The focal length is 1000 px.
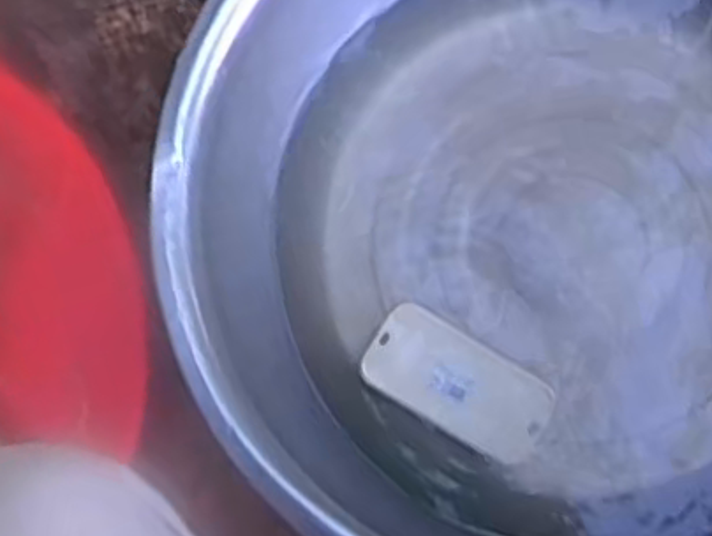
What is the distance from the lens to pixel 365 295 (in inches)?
30.10

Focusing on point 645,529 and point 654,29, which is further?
point 654,29

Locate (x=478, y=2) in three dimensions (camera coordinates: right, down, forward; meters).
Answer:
(0.095, -0.206, 0.785)

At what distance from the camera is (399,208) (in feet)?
2.534

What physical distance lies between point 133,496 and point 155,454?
30.7 cm

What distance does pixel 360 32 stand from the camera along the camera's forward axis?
778mm

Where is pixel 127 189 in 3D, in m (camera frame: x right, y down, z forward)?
(-0.173, -0.059, 0.770)

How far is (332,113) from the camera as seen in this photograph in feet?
2.560

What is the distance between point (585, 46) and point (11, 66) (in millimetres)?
452

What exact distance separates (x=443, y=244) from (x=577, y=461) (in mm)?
190

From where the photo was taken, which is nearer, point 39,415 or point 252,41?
point 252,41

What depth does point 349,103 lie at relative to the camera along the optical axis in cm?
78.2

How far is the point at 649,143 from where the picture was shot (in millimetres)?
771

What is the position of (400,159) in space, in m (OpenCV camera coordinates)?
(0.035, -0.084, 0.778)

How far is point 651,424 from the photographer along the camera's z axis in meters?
0.712

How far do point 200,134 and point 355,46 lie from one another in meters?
0.185

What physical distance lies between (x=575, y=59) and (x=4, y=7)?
46.2 centimetres

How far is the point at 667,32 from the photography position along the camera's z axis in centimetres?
77.4

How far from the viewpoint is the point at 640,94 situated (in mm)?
775

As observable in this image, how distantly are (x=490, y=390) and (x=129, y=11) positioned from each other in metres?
0.420

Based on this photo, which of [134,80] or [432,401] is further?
[134,80]
